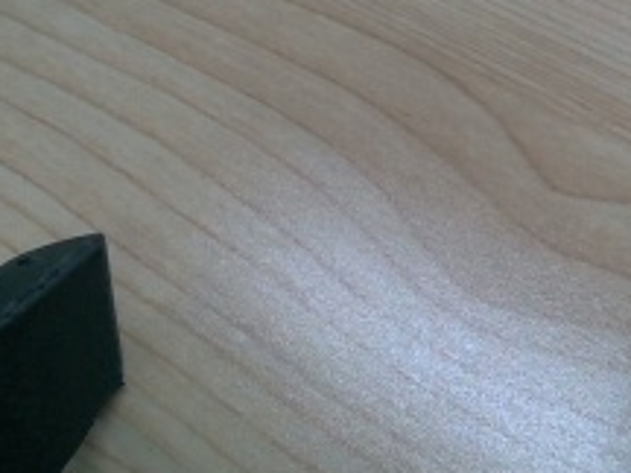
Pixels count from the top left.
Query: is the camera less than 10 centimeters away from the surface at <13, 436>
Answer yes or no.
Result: Yes.
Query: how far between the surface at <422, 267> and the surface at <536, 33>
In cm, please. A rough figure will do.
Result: 6 centimeters.
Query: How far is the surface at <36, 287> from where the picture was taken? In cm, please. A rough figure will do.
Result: 7 centimeters.
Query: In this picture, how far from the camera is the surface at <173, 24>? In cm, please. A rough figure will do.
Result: 13 centimeters.
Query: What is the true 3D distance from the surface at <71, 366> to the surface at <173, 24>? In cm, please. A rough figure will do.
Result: 8 centimeters.
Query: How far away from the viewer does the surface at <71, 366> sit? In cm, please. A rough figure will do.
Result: 8 centimeters.
